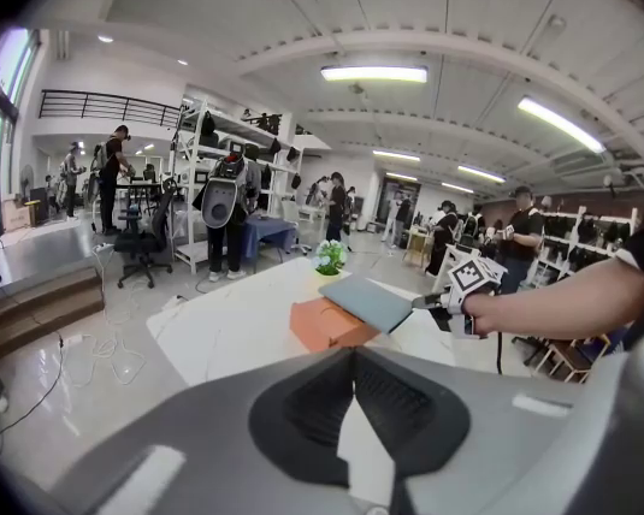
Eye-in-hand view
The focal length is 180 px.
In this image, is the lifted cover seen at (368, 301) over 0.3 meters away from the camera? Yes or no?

Yes

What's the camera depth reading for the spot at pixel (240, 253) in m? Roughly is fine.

I'd estimate 2.1 meters.

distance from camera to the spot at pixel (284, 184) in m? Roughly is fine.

3.6 meters, roughly.

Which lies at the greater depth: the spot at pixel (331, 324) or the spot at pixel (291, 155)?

The spot at pixel (291, 155) is more distant.

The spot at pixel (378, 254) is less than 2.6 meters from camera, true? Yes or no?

No

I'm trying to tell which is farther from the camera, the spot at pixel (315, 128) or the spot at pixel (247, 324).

The spot at pixel (315, 128) is more distant.

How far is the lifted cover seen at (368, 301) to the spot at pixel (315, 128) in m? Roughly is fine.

They're about 4.8 meters apart.

